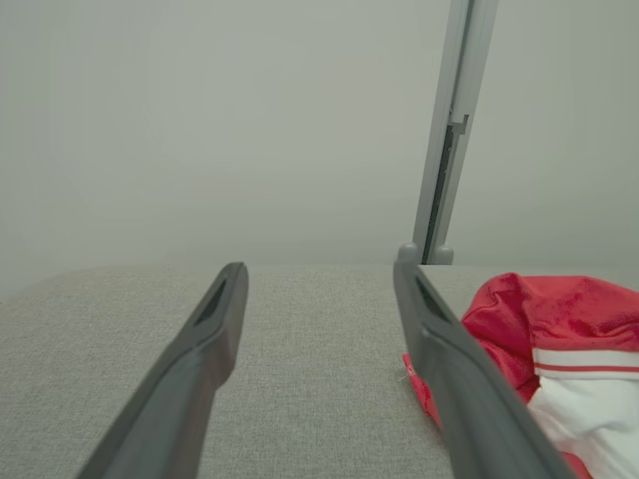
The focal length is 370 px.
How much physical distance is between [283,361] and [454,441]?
0.777 ft

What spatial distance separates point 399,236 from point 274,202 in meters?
0.272

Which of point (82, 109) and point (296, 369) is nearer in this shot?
point (296, 369)

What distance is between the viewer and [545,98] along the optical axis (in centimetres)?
63.8

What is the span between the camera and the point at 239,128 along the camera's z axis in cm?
67.6

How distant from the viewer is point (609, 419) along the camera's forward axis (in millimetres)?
210

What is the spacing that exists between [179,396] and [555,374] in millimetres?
252

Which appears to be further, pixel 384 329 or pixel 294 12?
pixel 294 12

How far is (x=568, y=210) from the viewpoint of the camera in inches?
28.70

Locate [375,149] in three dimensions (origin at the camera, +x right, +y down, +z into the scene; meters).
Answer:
(0.108, -0.171, 0.693)

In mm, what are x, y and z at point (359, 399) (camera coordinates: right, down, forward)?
(29, 113, 256)

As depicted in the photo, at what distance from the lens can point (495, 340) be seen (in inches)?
10.29

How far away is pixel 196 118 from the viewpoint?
2.194ft

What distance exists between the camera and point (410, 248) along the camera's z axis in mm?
782

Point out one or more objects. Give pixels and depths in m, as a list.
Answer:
- garment (599,328): 0.232 m

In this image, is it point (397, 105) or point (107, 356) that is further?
point (397, 105)

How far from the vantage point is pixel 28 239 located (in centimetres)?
77.4

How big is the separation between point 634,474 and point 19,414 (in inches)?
15.48
